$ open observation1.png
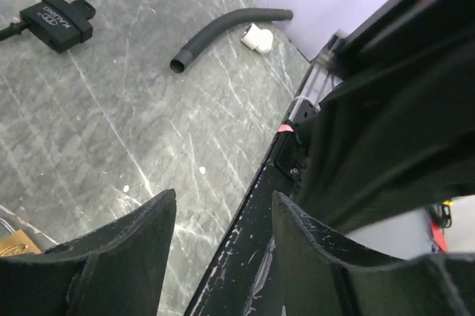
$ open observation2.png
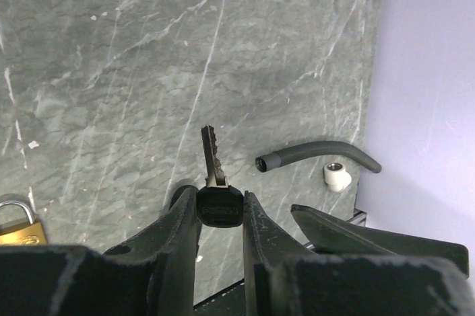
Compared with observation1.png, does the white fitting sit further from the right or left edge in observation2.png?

left

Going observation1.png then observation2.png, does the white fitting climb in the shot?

no

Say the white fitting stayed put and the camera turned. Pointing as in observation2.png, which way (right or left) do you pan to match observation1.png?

right

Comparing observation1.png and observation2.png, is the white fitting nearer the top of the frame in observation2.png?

no

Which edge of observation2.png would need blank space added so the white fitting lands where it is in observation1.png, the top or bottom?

bottom

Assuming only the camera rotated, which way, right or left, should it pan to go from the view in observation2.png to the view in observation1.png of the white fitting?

right

